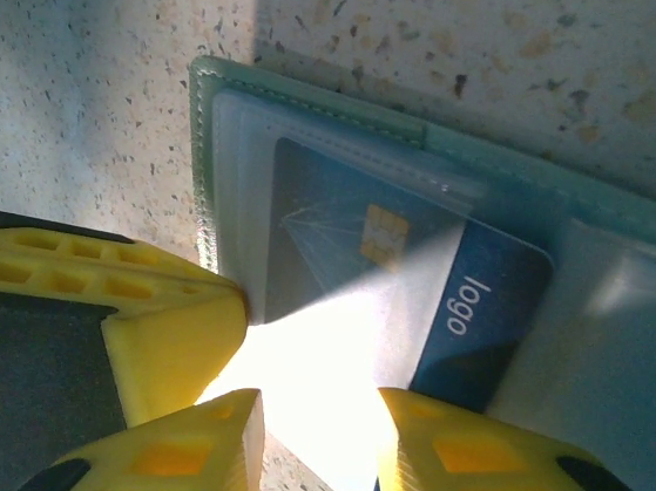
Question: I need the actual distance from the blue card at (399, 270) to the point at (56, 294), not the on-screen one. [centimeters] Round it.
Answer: About 7 centimetres

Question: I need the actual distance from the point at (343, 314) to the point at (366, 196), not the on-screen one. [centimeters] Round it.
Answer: About 3 centimetres

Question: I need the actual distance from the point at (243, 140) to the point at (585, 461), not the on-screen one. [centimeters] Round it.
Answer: About 8 centimetres

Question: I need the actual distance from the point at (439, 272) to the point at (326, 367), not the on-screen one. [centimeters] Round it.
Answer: About 4 centimetres

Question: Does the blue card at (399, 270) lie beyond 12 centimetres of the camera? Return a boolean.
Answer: False

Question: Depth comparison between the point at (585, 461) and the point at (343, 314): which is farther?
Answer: The point at (343, 314)

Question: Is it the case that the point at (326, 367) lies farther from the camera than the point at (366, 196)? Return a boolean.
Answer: True

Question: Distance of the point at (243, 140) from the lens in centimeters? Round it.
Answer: About 10 centimetres

